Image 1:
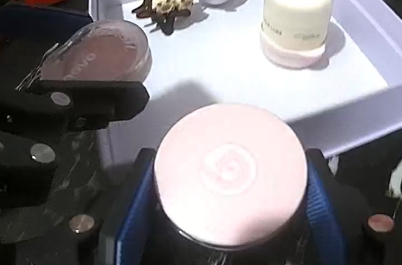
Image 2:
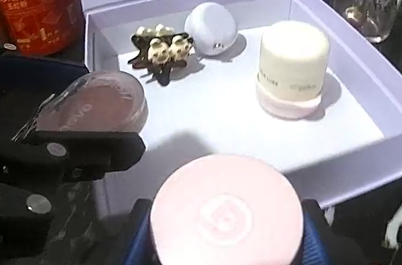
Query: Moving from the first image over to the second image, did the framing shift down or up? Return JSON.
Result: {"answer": "up"}
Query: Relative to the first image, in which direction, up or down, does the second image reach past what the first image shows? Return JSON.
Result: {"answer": "up"}
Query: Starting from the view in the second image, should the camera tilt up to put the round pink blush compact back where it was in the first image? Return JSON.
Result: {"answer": "no"}
